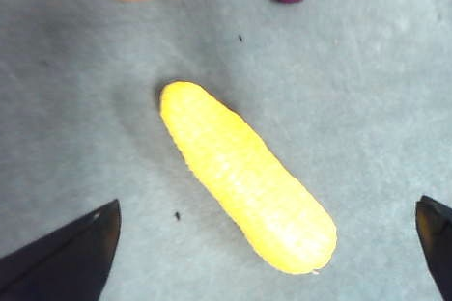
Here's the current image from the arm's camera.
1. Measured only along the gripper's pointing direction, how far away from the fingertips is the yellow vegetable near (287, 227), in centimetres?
8.4 centimetres
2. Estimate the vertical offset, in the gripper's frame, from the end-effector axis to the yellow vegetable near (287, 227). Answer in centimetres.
down 6.1 centimetres
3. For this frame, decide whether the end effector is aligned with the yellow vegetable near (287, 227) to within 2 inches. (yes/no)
no
